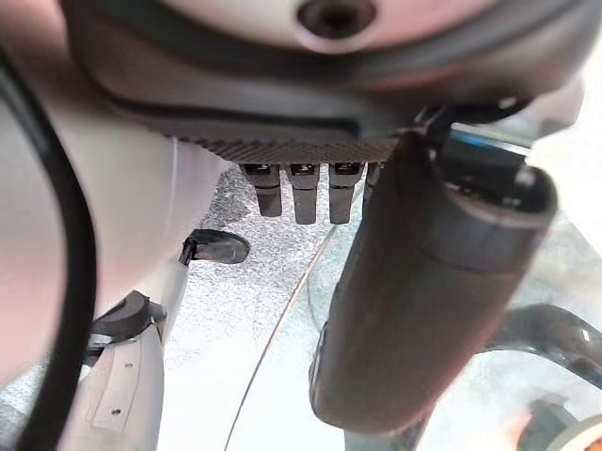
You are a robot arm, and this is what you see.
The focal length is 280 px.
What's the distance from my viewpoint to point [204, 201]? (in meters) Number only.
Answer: 0.144
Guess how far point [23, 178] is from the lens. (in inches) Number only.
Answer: 2.5
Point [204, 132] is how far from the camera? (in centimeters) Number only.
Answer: 6.4
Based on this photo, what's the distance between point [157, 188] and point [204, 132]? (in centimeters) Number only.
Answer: 4.4
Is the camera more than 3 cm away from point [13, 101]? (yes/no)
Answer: yes
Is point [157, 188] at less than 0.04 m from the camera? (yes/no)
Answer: no
